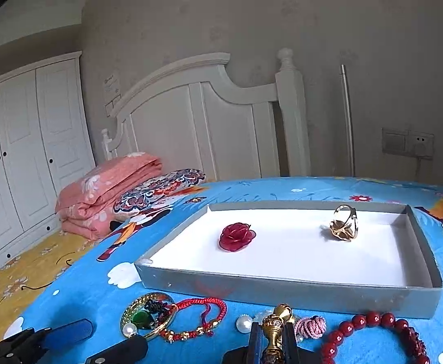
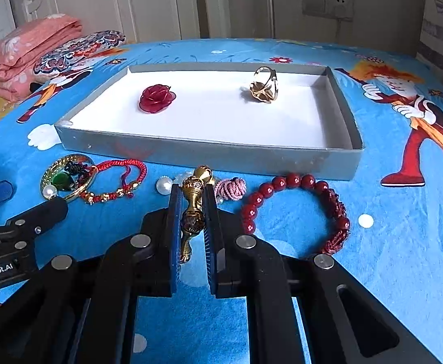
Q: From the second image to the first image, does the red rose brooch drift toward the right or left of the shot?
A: right
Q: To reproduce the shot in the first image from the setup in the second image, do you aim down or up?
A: up
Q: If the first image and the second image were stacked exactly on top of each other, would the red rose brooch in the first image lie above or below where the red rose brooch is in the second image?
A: below
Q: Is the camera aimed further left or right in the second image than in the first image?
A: right
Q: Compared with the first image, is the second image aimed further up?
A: no
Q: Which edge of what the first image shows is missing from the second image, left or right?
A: left
